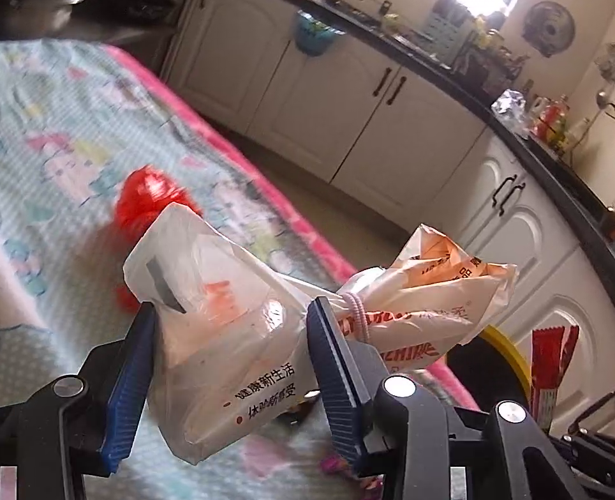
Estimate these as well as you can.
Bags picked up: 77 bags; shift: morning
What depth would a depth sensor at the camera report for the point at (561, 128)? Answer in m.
Approx. 1.475 m.
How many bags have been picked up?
77 bags have been picked up.
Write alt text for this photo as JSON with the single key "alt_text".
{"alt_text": "A black and blue gripper holds a tied white plastic bag with printed lettering over a patterned tablecloth, with white kitchen cabinets behind."}
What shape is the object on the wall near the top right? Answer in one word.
Round
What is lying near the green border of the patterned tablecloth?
The tablecloth's border is pink, not green, and a tied plastic bag is held over it.
